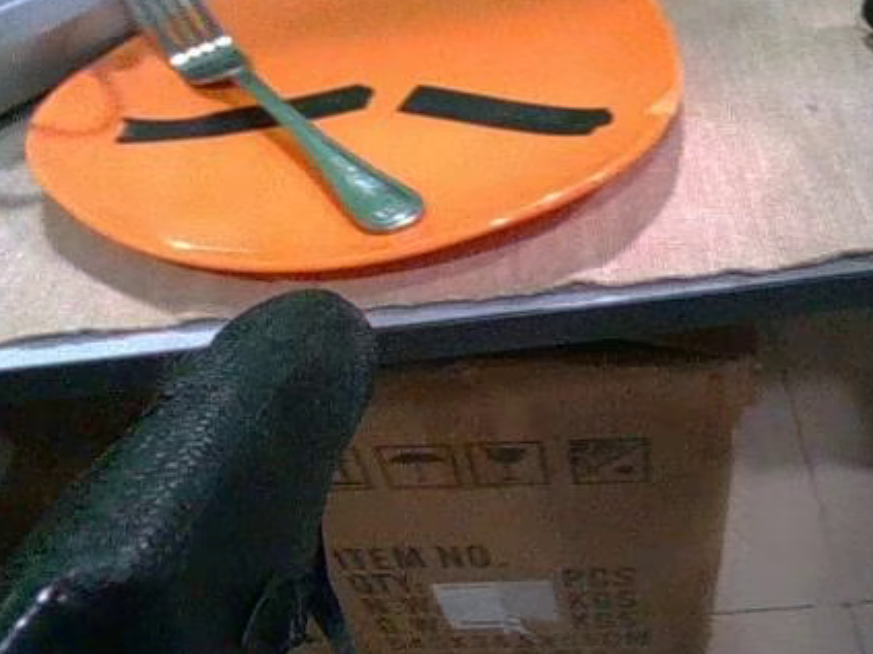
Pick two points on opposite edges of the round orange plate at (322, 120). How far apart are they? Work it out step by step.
Real size ≈ 21.4 cm
Opposite edges: (72, 211), (654, 0)
Size in pixels = sqrt((654 - 72)^2 + (211 - 0)^2) = 619 px
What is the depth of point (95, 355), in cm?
24.4
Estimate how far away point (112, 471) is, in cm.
6.3
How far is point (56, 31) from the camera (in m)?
0.309
